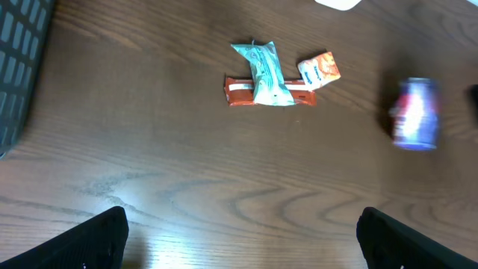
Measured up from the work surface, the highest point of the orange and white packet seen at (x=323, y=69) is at 3.9 cm.
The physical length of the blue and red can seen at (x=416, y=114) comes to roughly 14.3 cm.
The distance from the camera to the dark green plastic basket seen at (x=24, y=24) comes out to 25.8 cm.
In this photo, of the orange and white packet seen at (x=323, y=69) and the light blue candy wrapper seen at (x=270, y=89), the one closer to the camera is the light blue candy wrapper.
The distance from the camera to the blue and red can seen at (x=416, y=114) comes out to 46.4 cm.
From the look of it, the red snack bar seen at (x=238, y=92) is 40.3 cm from the camera.
